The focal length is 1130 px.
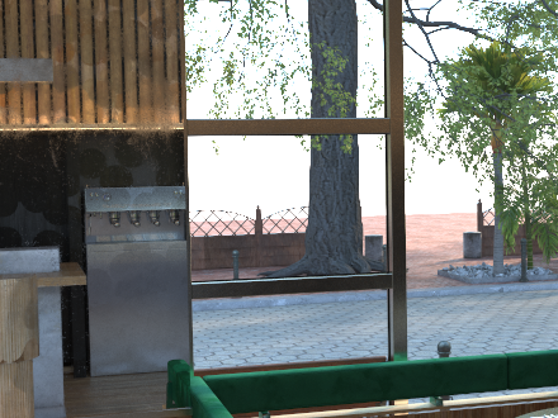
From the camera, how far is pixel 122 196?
4.40m

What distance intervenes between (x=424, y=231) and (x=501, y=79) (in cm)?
80

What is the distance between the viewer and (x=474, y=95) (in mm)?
5157

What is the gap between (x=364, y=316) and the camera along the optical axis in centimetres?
509

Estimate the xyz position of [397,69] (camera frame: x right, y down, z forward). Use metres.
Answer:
(0.53, -0.63, 5.01)

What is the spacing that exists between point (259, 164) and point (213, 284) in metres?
0.56

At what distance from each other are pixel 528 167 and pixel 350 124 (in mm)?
910

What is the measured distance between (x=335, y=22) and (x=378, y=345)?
4.82 ft

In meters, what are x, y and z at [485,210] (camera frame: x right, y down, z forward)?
(0.96, 0.01, 5.19)

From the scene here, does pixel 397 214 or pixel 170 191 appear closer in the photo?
pixel 170 191

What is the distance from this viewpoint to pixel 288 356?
5.02 m

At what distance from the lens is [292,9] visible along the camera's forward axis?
4962 millimetres

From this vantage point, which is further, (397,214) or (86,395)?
(397,214)

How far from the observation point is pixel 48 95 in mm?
4334

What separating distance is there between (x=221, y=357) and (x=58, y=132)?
126cm

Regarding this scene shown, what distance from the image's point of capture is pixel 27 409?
14.3ft

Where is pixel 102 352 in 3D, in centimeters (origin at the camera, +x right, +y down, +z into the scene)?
(-67, 55, 441)

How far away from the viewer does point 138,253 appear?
443cm

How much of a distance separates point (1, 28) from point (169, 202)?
0.89 meters

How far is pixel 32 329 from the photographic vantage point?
4353mm

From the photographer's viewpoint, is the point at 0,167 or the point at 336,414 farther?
the point at 336,414
